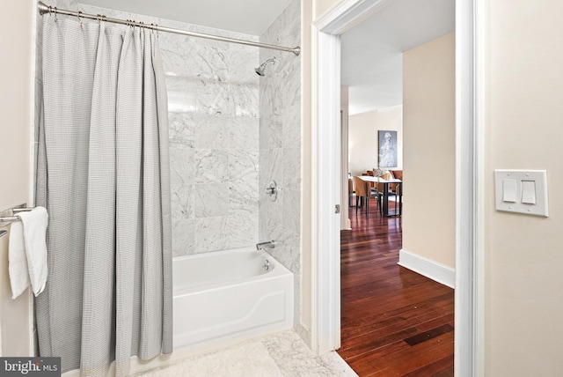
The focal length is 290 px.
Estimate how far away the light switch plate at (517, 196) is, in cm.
79.5
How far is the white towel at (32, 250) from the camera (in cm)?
120.6
